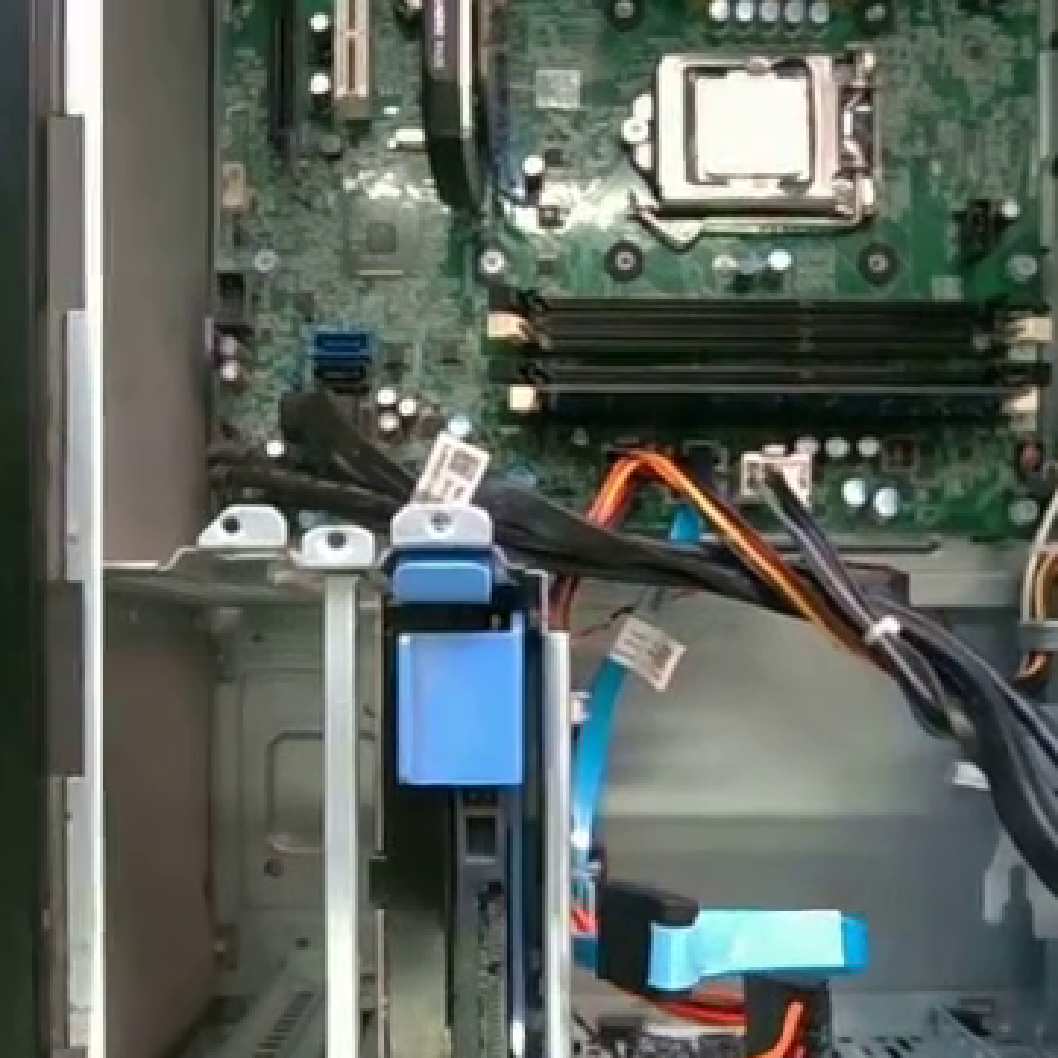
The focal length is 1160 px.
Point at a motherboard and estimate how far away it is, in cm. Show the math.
Position in the image: (570, 209)
Opposite edges: (218, 244), (1041, 244)
Span in pixels = 1041 - 218 = 823 px
Real span ≈ 24.5 cm
Depth = focal length × real span / span in pixels = 1160 × 24.5 / 823 = 34.5 cm
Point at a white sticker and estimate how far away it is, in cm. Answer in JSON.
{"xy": [649, 652], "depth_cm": 30.8}
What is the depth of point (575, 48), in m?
0.342
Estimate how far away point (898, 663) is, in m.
0.284
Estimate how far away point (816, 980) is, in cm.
20.7
